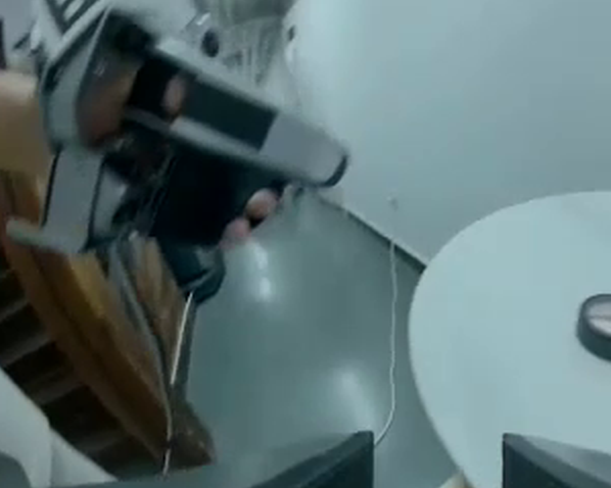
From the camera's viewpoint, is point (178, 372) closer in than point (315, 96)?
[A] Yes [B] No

A

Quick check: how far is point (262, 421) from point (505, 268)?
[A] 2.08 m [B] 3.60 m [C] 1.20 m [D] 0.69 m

C

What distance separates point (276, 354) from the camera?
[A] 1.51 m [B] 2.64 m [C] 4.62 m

A

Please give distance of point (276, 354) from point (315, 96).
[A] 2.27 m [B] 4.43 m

A

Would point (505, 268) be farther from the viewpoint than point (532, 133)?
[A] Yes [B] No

B

